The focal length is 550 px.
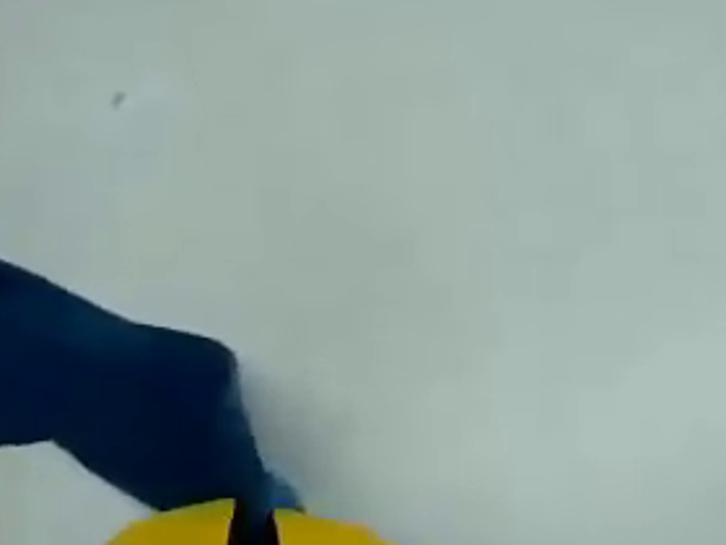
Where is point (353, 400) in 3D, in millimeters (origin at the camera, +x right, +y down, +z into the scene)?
(-3, 57, 242)

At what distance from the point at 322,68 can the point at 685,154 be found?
25.3 centimetres

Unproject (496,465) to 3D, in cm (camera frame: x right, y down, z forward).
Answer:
(5.8, 7.9, 21.5)

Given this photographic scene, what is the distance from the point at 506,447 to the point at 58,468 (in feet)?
0.721

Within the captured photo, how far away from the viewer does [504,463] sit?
0.215m

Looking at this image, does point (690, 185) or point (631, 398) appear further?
point (690, 185)

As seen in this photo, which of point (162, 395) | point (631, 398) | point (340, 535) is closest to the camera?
point (340, 535)

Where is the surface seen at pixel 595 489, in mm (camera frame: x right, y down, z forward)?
(100, 88, 201)

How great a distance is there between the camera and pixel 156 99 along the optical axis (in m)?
0.396

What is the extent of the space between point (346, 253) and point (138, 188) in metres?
0.160

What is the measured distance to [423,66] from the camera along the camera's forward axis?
35.7 cm

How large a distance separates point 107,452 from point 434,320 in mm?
172

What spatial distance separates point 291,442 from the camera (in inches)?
9.25

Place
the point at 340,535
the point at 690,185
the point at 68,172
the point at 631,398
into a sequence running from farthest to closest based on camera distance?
the point at 68,172, the point at 690,185, the point at 631,398, the point at 340,535

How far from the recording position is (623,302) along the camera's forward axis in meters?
0.243

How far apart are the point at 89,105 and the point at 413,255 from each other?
32.6 centimetres

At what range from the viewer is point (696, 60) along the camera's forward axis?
0.319 m

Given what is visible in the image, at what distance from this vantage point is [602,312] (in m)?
0.242

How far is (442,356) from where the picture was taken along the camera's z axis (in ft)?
0.806

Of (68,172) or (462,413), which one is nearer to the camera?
(462,413)

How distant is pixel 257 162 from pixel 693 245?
26.1cm

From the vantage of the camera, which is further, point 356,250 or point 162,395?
point 356,250

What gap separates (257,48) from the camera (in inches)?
16.10
